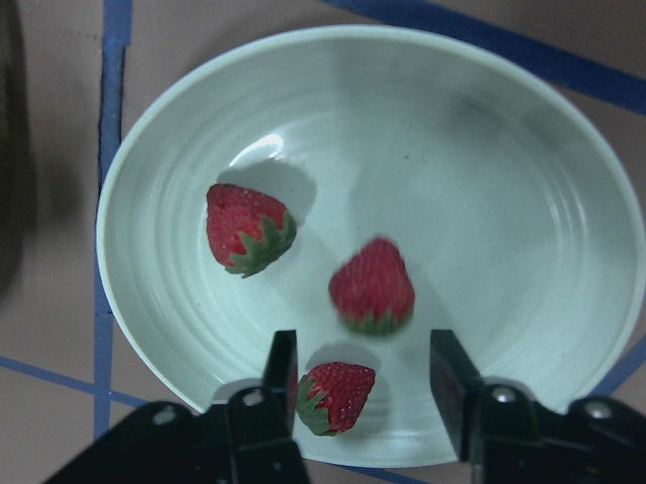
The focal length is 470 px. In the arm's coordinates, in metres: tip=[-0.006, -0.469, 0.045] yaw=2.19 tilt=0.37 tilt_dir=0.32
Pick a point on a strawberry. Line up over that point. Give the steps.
Strawberry: at (249, 226)
Where the gripper would land: (369, 314)
Offset right in the picture ≈ -0.040 m
Offset up in the picture ≈ 0.038 m
Picture right, in the arm's axes = (cos(yaw), sin(yaw)) = (cos(2.19), sin(2.19)) = (-0.580, 0.814)
Picture up, in the arm's axes = (-sin(yaw), cos(yaw)) = (-0.814, -0.580)
Move = offset right × picture right + offset up × picture up = -0.040 × (-0.580, 0.814) + 0.038 × (-0.814, -0.580) = (-0.008, -0.055) m
Target = tip + move = (-0.006, -0.469) + (-0.008, -0.055) = (-0.014, -0.524) m
Distance to move = √((-0.008)² + (-0.055)²) = 0.056 m
Lined up before the move (within 0.02 m)? 0.056 ≥ 0.02, so no
